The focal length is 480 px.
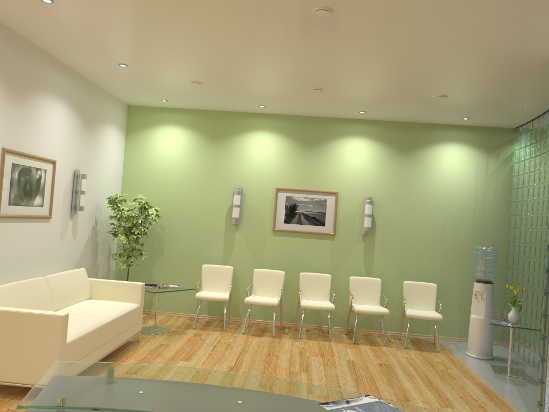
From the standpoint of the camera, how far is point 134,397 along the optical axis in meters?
1.38

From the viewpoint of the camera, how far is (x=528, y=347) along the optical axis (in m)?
6.34

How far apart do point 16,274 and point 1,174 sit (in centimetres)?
111

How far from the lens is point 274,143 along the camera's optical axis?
25.0 feet

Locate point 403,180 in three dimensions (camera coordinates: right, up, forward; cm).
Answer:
(203, 40, 747)

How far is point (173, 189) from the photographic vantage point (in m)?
7.70

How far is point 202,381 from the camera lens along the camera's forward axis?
1552 millimetres

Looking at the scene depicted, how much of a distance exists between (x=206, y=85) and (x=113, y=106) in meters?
1.85

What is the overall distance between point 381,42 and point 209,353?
13.0ft

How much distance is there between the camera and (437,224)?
7.42 meters

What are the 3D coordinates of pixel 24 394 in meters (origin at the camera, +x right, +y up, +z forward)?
(-2.17, -1.63, 4.13)

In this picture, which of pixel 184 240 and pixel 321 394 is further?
pixel 184 240

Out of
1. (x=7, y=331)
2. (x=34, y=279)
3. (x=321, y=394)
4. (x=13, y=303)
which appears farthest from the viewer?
(x=34, y=279)

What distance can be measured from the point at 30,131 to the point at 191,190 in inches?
114

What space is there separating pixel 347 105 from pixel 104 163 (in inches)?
144

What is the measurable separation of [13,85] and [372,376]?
4.90 m

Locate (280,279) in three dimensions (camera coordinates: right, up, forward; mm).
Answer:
(86, -1131, 7295)

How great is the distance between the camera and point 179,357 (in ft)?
18.1

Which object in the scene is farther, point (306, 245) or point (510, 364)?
point (306, 245)

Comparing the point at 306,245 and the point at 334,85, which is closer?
the point at 334,85

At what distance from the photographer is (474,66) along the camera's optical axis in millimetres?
4777

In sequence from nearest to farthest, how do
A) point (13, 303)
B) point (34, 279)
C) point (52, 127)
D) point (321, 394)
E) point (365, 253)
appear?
point (321, 394) → point (13, 303) → point (34, 279) → point (52, 127) → point (365, 253)

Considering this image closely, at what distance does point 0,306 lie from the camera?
4.23 metres
